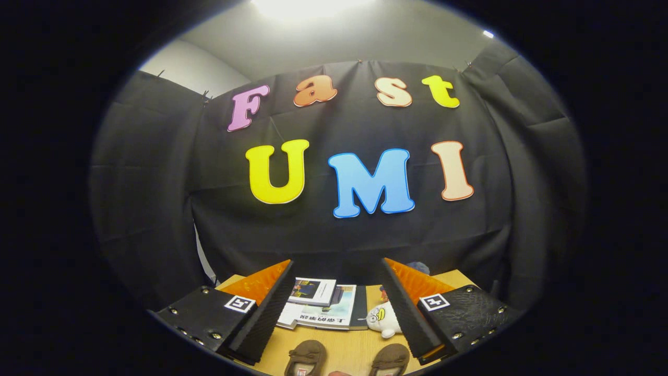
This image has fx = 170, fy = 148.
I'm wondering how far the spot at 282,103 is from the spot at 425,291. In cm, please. around 104.1 cm
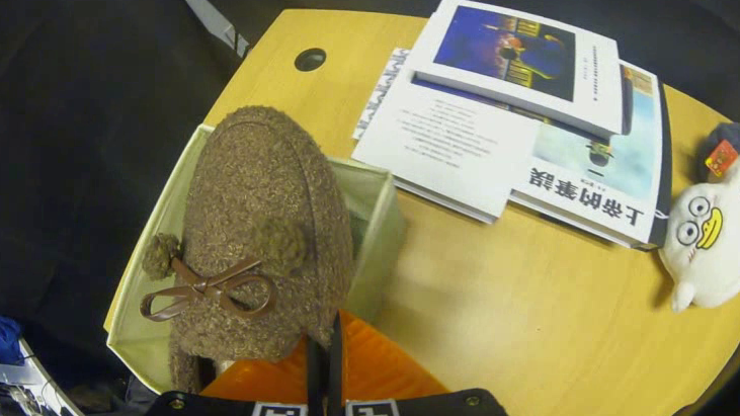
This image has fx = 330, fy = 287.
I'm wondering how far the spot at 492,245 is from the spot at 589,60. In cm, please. around 27.3 cm
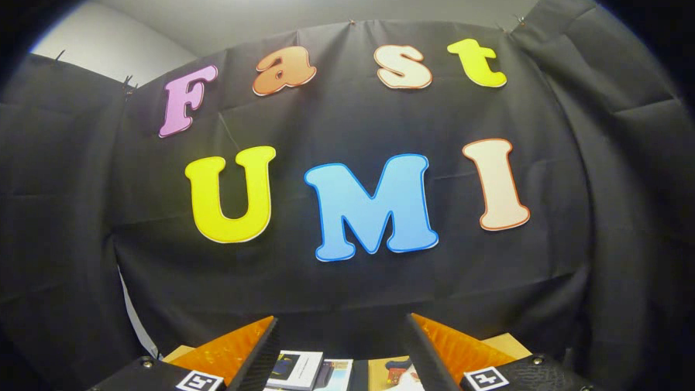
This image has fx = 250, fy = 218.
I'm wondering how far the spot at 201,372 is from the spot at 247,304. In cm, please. around 73.2 cm
